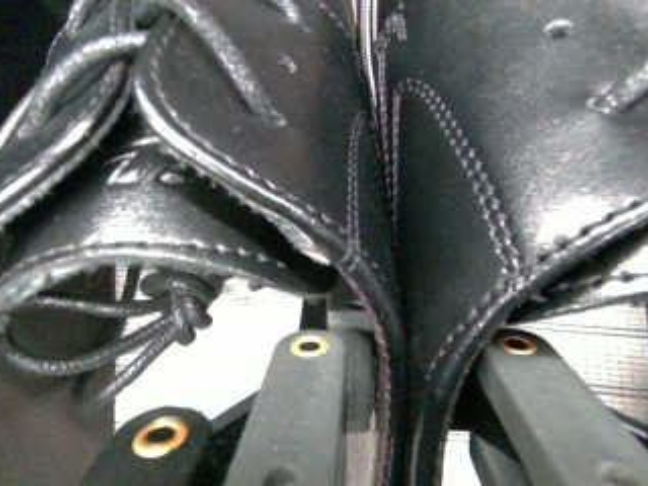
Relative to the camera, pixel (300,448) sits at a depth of 0.05 m.
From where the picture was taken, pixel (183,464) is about 0.05 m away.
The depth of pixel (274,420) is 0.06 m.
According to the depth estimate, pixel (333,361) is 0.07 m from the camera.
